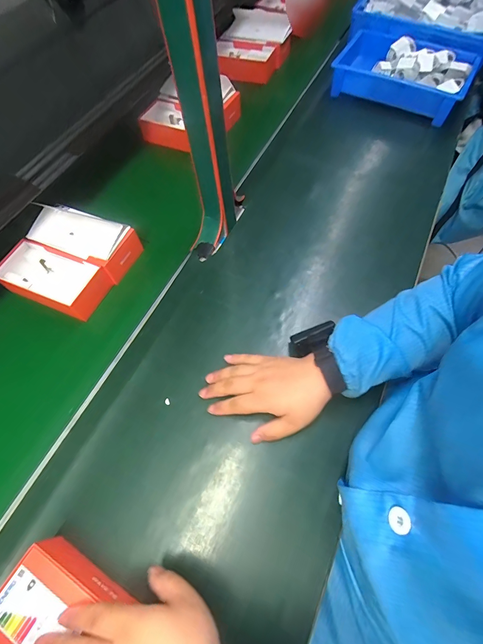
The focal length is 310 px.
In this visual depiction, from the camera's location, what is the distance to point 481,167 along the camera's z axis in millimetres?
885

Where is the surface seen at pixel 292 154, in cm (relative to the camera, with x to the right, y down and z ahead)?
(12.2, -39.8, 74.7)

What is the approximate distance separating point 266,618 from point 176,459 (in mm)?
207

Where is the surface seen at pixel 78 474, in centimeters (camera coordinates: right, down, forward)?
(-22.7, 21.3, 43.4)

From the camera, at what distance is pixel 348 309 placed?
21.59 inches

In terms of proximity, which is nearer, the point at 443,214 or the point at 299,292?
the point at 299,292

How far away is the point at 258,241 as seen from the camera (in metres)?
0.64

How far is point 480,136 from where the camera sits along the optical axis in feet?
3.01

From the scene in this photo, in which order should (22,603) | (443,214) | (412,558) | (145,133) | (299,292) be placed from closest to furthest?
1. (412,558)
2. (22,603)
3. (299,292)
4. (145,133)
5. (443,214)

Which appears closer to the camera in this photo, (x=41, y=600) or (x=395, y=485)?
(x=395, y=485)

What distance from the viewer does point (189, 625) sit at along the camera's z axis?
0.28 meters

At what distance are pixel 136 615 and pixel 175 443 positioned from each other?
18.6 centimetres

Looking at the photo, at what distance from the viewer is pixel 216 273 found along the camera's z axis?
1.897 feet

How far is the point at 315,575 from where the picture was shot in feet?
1.24

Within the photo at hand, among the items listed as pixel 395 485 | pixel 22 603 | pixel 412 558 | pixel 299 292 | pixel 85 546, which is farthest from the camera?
pixel 299 292

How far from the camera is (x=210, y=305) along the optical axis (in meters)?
0.55

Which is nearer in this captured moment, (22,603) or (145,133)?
(22,603)

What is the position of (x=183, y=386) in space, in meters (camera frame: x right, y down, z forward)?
(-0.089, 0.100, 0.482)

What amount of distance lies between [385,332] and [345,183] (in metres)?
0.41

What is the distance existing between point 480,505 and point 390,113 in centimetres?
91.7

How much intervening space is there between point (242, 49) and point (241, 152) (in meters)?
0.43

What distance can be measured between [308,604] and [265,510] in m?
0.11

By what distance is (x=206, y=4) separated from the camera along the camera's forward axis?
33.4 cm
